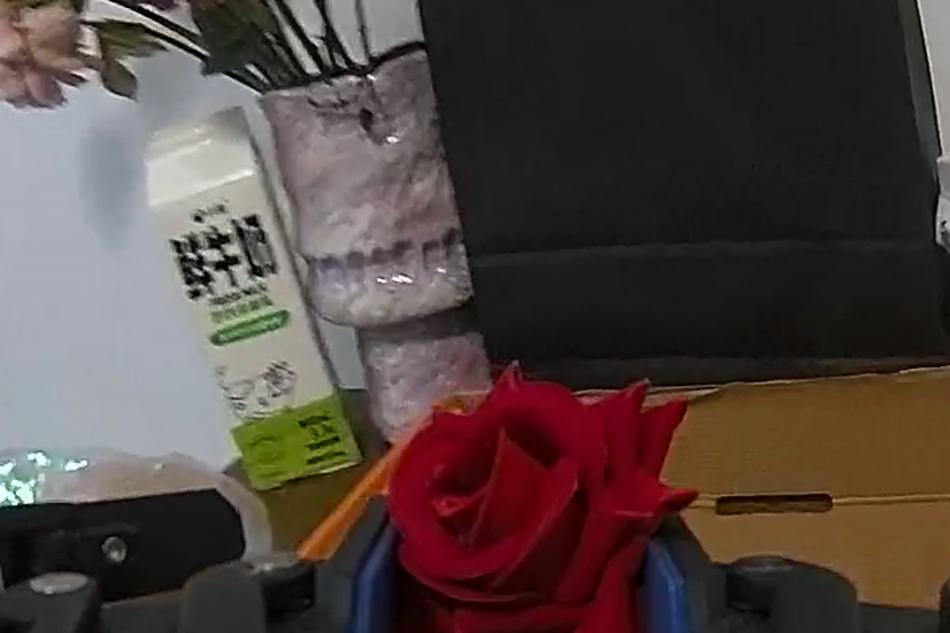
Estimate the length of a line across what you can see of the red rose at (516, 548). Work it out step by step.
Physical size ≈ 3.0 cm
Opposite edges: (390, 516), (637, 579)
Size in the image = √((637 - 390)² + (579 - 516)²) = 255 px
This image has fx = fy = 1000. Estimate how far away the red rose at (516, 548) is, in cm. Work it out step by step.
Depth = focal length · physical size / size in the image = 1000 · 3.0 / 255 = 11.8 cm
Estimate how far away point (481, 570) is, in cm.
11.1
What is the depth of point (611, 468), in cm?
12.1
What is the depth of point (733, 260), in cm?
48.3
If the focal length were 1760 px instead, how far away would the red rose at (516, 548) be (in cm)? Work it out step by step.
Depth = focal length · physical size / size in the image = 1760 · 3.0 / 255 = 20.7 cm
